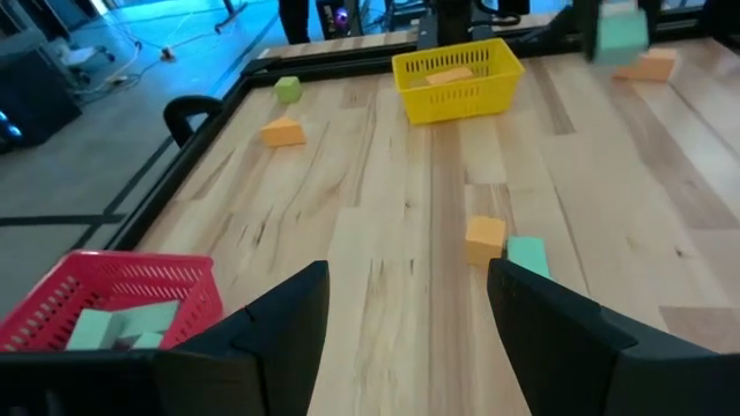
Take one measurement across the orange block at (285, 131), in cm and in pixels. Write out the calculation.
Real size ≈ 5.6 cm
Opposite edges: (262, 134), (302, 129)
Apparent size = √((302 − 262)² + (134 − 129)²) = 40 px
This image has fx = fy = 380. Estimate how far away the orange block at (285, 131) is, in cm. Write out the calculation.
Depth = focal length × real size / apparent size = 380 × 5.6 / 40 = 53.2 cm
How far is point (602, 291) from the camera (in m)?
0.28
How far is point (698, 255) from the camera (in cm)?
29.2
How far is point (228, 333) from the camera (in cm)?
6.4
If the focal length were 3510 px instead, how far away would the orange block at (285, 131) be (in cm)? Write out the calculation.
Depth = focal length × real size / apparent size = 3510 × 5.6 / 40 = 491.4 cm
